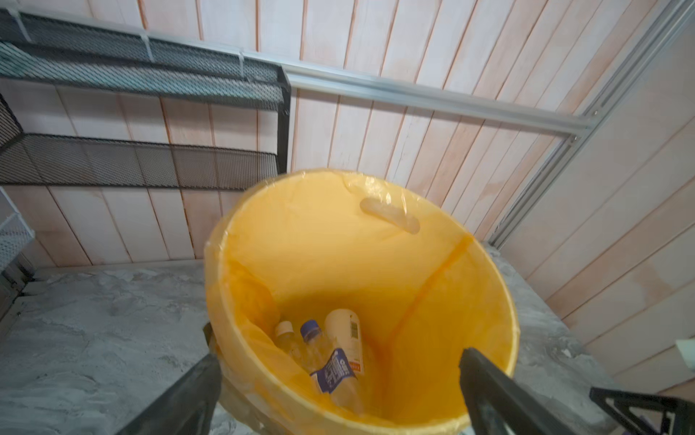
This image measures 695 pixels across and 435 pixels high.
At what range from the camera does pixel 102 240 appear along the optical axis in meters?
0.474

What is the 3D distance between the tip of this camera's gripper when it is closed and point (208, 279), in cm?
12.1

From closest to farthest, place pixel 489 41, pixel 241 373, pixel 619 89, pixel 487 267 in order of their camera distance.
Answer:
pixel 241 373 → pixel 487 267 → pixel 489 41 → pixel 619 89

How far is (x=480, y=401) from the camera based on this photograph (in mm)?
81

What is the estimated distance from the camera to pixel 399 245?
0.356 metres

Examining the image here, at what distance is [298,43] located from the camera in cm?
37.5

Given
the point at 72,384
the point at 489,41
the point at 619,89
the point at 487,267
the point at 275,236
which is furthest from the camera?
the point at 619,89

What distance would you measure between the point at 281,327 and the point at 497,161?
64.2 cm

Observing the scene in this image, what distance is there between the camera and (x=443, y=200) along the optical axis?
2.232 feet

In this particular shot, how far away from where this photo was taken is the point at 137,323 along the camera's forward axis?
420 mm

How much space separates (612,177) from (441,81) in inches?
19.05

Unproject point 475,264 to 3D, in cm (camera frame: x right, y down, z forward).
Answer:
(14.6, 4.0, 26.4)

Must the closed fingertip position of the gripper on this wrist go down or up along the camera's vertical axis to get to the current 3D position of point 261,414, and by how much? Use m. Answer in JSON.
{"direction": "down", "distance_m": 0.066}

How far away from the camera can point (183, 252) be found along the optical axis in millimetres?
538

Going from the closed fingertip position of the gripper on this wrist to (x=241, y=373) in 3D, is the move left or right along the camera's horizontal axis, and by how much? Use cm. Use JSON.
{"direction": "left", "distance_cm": 6.1}

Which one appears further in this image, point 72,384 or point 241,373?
point 72,384

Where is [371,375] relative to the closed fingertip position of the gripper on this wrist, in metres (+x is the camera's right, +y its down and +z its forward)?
(0.055, 0.189, 0.322)

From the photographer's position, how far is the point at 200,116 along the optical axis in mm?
399

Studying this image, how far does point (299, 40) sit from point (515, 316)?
43.1 cm

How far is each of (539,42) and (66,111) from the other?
2.642ft

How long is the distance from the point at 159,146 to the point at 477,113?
0.588 metres

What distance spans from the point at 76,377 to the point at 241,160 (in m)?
0.391

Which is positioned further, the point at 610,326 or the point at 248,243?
the point at 610,326

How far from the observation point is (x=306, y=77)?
14.66 inches

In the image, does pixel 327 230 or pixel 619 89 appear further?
pixel 619 89

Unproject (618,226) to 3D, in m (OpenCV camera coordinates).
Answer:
(0.653, 0.003, 0.571)

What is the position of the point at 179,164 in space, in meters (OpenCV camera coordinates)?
(-0.286, -0.099, 0.433)
